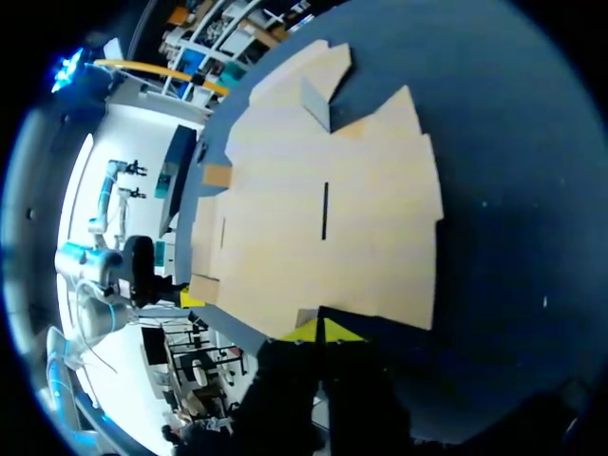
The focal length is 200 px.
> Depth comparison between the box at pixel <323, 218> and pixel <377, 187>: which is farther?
box at pixel <323, 218>
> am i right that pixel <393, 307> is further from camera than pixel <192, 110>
no
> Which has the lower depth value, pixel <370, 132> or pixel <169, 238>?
pixel <370, 132>
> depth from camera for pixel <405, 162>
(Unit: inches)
4
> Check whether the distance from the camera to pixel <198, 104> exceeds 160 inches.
no
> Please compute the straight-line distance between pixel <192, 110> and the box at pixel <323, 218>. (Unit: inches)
152
